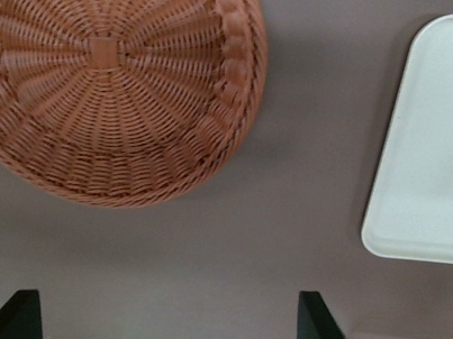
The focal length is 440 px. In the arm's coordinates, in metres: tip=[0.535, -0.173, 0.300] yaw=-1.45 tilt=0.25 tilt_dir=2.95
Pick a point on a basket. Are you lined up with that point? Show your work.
Basket: at (101, 52)
Spot straight below the gripper: (212, 97)
Gap right in the image: about -0.106 m
Gap up in the image: about 0.042 m
Image right, in the arm's axes = (cos(yaw), sin(yaw)) = (cos(-1.45), sin(-1.45)) = (0.121, -0.993)
Image up, in the arm's axes = (-sin(yaw), cos(yaw)) = (0.993, 0.121)
Move = gap right * image right + gap up * image up = -0.106 * (0.121, -0.993) + 0.042 * (0.993, 0.121) = (0.029, 0.110) m
Goal = tip + move = (0.535, -0.173) + (0.029, 0.110) = (0.564, -0.063) m
Length of the move = sqrt(0.029^2 + 0.110^2) = 0.114 m
Lined up (within 0.02 m)? 0.114 >= 0.02, so no
